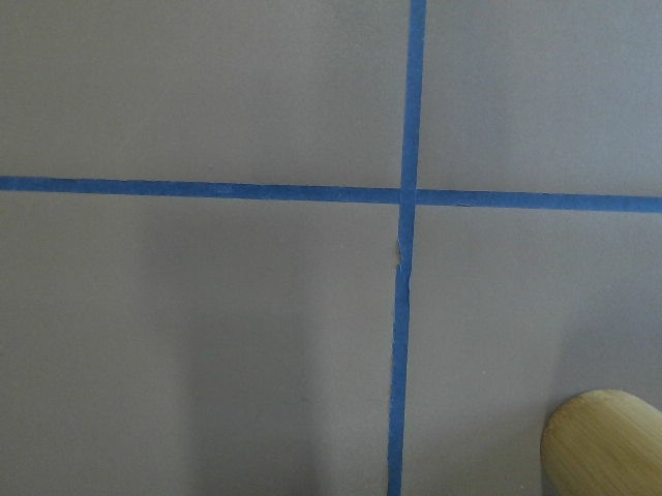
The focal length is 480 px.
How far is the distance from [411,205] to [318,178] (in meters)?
0.063

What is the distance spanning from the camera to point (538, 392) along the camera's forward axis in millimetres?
310

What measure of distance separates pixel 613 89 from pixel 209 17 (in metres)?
0.262

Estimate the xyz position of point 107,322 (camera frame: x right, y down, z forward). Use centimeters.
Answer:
(-15.3, 5.2, 32.4)

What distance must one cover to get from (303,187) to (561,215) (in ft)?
0.544

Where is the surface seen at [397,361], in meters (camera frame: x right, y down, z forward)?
(0.043, 0.076, 0.315)

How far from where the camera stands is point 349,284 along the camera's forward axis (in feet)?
1.031

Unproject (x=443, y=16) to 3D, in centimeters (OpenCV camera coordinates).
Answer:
(7.0, -14.6, 30.3)

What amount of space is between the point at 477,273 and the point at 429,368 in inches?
2.74

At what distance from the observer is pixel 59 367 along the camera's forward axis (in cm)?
32.8

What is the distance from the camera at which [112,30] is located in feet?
1.035

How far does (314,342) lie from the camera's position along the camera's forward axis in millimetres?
317

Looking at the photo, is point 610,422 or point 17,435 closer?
point 610,422

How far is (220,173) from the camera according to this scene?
316mm

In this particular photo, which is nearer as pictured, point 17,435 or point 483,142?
point 483,142

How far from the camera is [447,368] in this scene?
31.3 cm

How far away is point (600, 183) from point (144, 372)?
0.324 metres

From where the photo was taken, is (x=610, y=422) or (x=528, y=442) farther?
(x=528, y=442)

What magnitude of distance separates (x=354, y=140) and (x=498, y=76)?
0.324 ft

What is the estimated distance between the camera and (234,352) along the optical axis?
320 mm

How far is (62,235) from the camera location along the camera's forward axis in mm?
323
